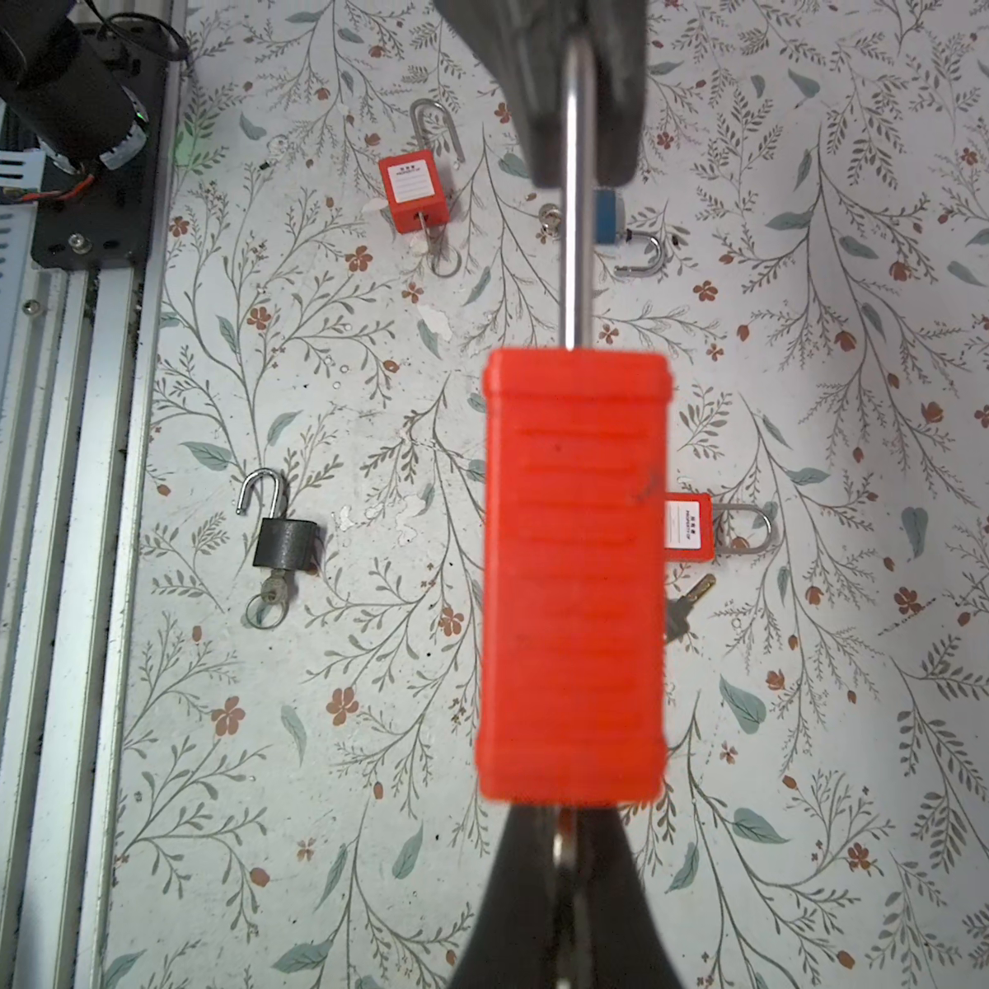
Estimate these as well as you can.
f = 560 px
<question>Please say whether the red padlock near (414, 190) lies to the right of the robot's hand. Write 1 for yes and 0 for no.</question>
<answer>0</answer>
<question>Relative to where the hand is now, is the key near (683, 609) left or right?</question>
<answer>right</answer>
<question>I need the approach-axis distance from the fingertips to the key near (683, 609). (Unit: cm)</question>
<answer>21.2 cm</answer>
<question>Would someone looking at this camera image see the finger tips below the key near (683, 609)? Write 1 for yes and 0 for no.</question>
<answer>1</answer>
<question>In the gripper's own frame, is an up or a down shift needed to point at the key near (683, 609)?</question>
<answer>down</answer>
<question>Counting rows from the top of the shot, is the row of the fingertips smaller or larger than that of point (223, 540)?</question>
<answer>larger</answer>
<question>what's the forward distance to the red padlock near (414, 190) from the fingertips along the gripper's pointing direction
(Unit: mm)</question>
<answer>370 mm</answer>
